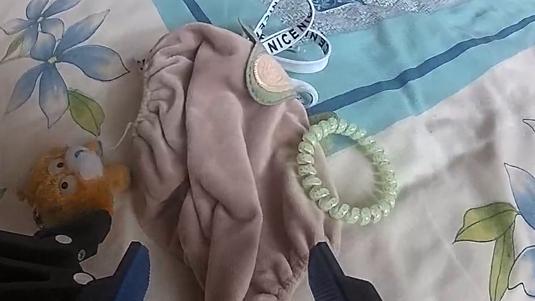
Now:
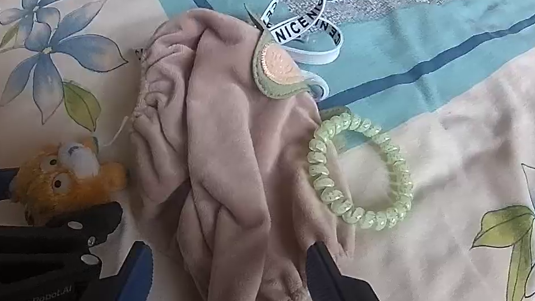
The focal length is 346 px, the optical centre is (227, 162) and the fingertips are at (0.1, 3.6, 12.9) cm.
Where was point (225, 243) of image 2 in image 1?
[221, 236]
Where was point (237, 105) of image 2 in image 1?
[232, 111]
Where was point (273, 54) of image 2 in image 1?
[264, 64]
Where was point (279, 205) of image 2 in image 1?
[271, 202]
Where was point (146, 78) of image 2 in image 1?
[148, 87]
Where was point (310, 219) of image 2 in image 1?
[299, 215]
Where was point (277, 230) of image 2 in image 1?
[269, 225]
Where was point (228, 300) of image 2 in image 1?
[223, 287]
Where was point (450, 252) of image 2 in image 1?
[433, 246]
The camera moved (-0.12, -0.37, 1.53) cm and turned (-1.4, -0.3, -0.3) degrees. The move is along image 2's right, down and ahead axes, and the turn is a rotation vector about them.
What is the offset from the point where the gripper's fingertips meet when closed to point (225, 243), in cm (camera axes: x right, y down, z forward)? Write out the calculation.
Match in image 1: (221, 236)
Lens distortion: small
Corrected for the turn = (221, 236) rotated by (1.4, 0.3, 0.3) degrees = (222, 227)
Disparity in y = 227 - 243 = -16 px
Pixels from centre = 227 - 162 = 65 px
Depth = (focal length · move down - pixels from centre · move ahead) / disparity = (346 · (-0.37) - 65 · 1.53) / (-16) = (-128.02 - 99.45) / (-16) = -227.47 / (-16) = 14.2 cm
Right of the camera = (x - centre x) · depth / focal length = (225 - 227) · 14.2 / 346 = -0.1 cm
Down from the camera = (y - centre y) · depth / focal length = (243 - 162) · 14.2 / 346 = 3.3 cm
From the fingertips = (right, down, depth) - fingertips = (-0.1, 3.3, 14.2) - (0.1, 3.6, 12.9) = (-0.2, -0.3, 1.3) cm
Between the fingers? maybe
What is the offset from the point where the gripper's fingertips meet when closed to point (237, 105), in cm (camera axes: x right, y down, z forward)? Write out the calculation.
Match in image 1: (232, 111)
Lens distortion: small
Corrected for the turn = (232, 111) rotated by (1.4, 0.3, 0.3) degrees = (234, 102)
Disparity in x = 234 - 237 = -3 px, too small to triangulate
Estimated depth ≈ 16.0 cm
Right of the camera = (x - centre x) · depth / focal length = (237 - 227) · 16.0 / 346 = 0.5 cm
Down from the camera = (y - centre y) · depth / focal length = (105 - 162) · 16.0 / 346 = -2.6 cm
From the fingertips = (right, down, depth) - fingertips = (0.5, -2.6, 16.0) - (0.1, 3.6, 12.9) = (0.4, -6.2, 3.1) cm
Between the fingers? no
